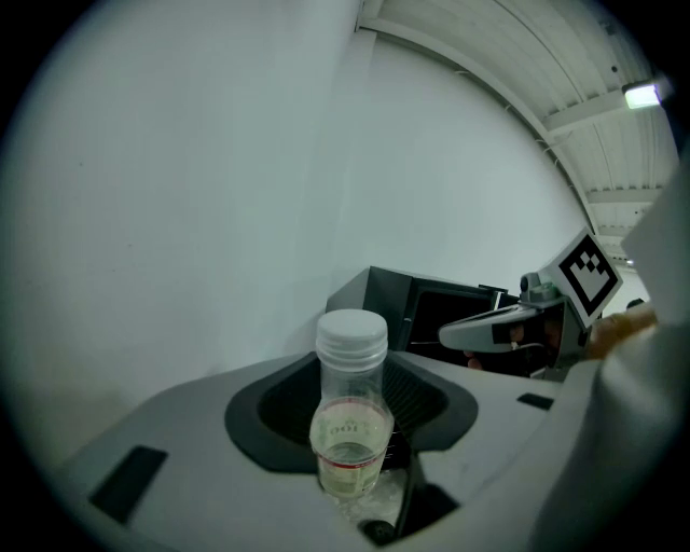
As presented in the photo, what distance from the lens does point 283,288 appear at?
0.570 meters

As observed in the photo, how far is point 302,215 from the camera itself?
0.594 m

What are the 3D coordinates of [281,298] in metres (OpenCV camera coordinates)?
(-0.243, 0.089, 0.573)

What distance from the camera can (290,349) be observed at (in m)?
0.652

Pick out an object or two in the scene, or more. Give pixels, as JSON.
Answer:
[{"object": "bottle", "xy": [348, 426]}]

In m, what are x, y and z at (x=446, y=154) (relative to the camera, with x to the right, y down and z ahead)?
(0.550, -0.665, 0.697)

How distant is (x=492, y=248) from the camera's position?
0.816 meters

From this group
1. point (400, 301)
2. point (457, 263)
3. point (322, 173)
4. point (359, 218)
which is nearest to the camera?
point (400, 301)

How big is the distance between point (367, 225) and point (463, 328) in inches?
24.33

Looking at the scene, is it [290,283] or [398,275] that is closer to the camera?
[398,275]

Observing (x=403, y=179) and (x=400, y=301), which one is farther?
(x=403, y=179)

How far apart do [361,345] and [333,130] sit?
0.823 m

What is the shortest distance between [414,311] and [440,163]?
2.690 feet

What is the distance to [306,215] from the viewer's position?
598mm

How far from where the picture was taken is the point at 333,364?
0.079 meters

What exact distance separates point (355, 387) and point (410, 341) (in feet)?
1.278

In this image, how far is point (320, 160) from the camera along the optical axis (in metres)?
0.577

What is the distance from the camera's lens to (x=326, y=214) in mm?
612
